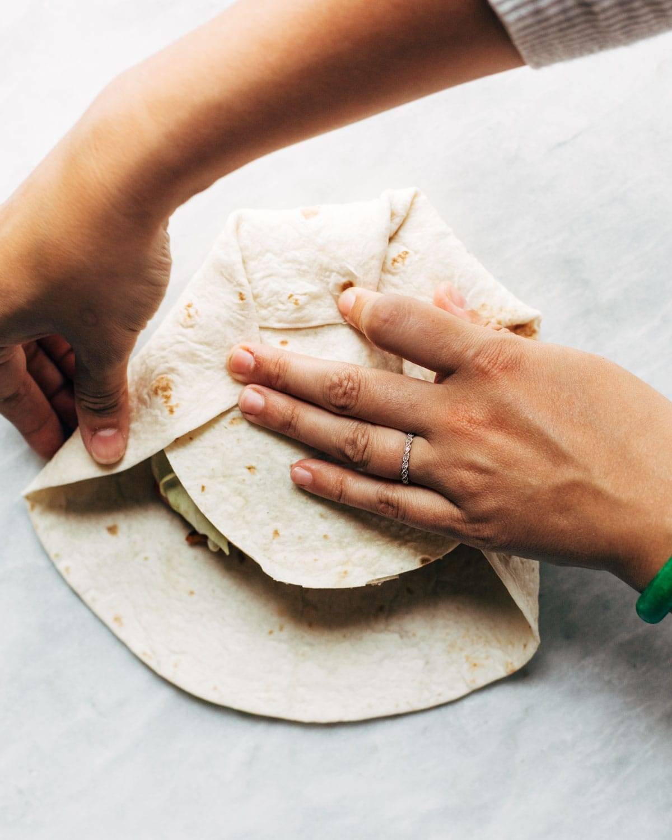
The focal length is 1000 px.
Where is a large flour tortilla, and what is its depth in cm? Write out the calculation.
Location: (270, 513)
Edge pixels: (270, 215), (299, 719)
Span in pixels = √((299 − 270)² + (719 − 215)²) = 505 px
True span ≈ 20.7 cm
Depth = focal length × true span ÷ span in pixels = 1000 × 20.7 ÷ 505 = 41.0 cm
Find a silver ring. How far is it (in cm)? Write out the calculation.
Location: (406, 458)
Edge pixels: (403, 483), (409, 432)
Span in pixels = √((409 − 403)² + (483 − 432)²) = 51 px
True span ≈ 1.9 cm
Depth = focal length × true span ÷ span in pixels = 1000 × 1.9 ÷ 51 = 37.3 cm
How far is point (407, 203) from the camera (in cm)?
39.1
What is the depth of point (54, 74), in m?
0.460
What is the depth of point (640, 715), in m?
0.430
